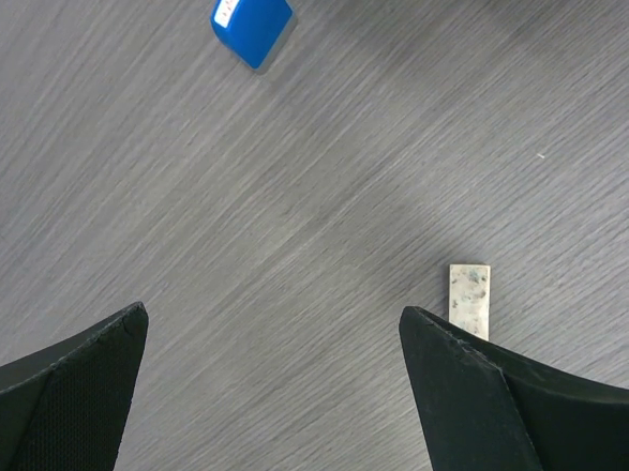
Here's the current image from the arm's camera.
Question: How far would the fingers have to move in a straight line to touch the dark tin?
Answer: I can't find the dark tin in this picture.

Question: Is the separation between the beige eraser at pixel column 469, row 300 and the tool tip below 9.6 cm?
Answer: no

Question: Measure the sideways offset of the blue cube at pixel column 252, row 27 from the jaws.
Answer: left by 1.6 cm

